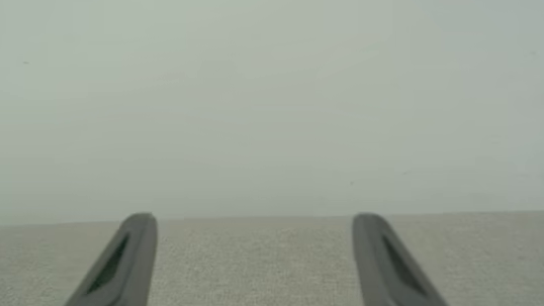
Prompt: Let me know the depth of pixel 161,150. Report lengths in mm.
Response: Approximately 672 mm

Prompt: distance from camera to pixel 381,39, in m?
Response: Approximately 0.600 m

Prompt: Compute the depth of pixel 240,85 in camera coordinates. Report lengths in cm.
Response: Approximately 63.3 cm

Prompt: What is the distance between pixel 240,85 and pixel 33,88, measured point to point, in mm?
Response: Approximately 282 mm

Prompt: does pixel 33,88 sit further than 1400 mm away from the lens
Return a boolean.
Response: False

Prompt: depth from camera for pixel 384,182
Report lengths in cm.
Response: Approximately 65.6 cm

